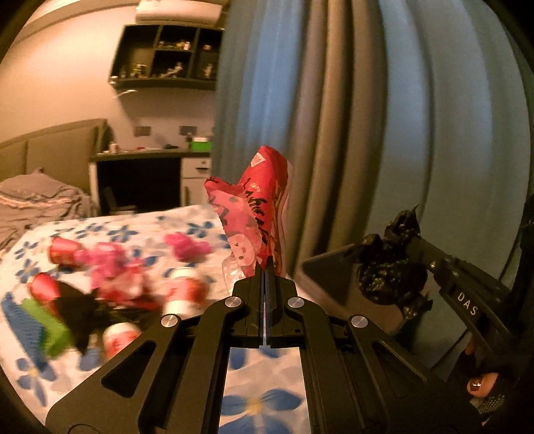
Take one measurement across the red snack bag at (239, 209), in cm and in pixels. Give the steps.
Actual size ≈ 5.0 cm
Opposite edges: (214, 208), (285, 213)
Apparent size = √((285 - 214)² + (213 - 208)²) = 71 px
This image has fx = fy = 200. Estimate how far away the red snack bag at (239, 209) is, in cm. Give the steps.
Distance from the camera = focal length · actual size / apparent size = 200 · 5.0 / 71 = 14.1 cm
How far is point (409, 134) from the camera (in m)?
0.338
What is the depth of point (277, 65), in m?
0.590
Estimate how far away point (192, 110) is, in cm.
173.9
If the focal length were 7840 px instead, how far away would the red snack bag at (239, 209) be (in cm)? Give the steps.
Distance from the camera = focal length · actual size / apparent size = 7840 · 5.0 / 71 = 552.1 cm
